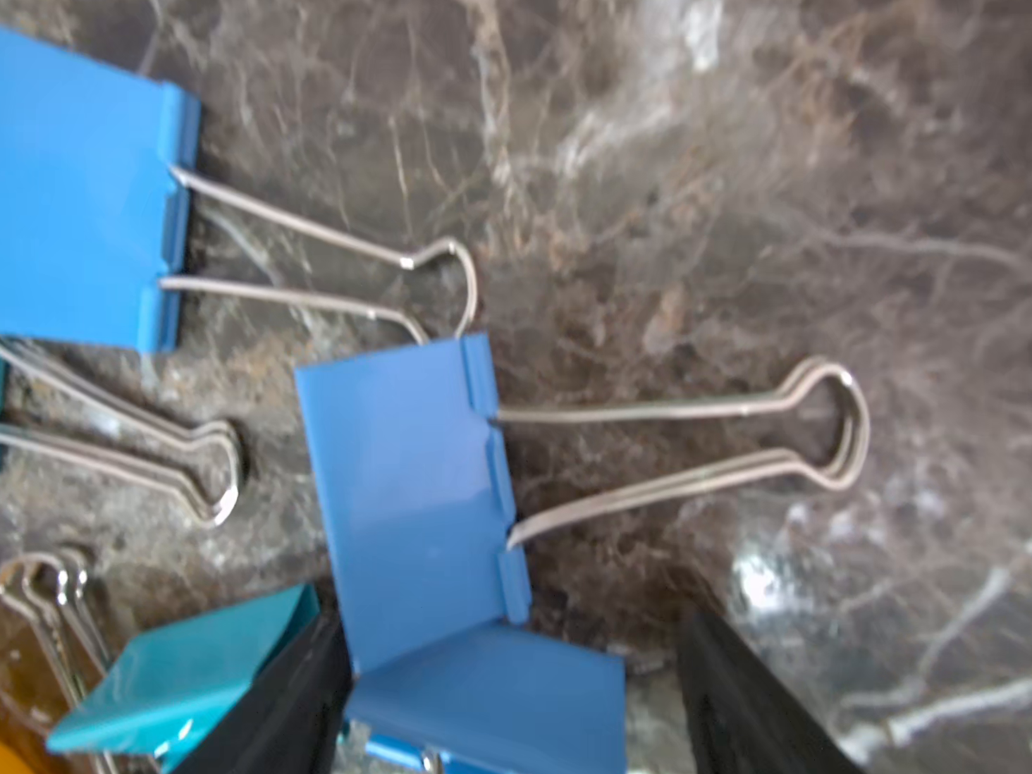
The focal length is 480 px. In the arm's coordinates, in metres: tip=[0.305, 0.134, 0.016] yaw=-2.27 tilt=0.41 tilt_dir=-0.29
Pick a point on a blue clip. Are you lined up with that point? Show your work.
Blue clip: pixel (488, 699)
Spot straight below the gripper: (510, 640)
Error right in the picture: about -0.002 m
Error up in the picture: about -0.003 m
Picture right, in the arm's axes = (cos(yaw), sin(yaw)) = (cos(-2.27), sin(-2.27)) = (-0.644, -0.765)
Picture up, in the arm's axes = (-sin(yaw), cos(yaw)) = (0.765, -0.644)
Move = error right * picture right + error up * picture up = -0.002 * (-0.644, -0.765) + (-0.003) * (0.765, -0.644) = (-0.001, 0.003) m
New position = tip + move = (0.305, 0.134) + (-0.001, 0.003) = (0.304, 0.137) m
Distance to move = sqrt((-0.001)^2 + 0.003^2) = 0.003 m
Lined up (within 0.02 m)? 0.003 < 0.02, so yes
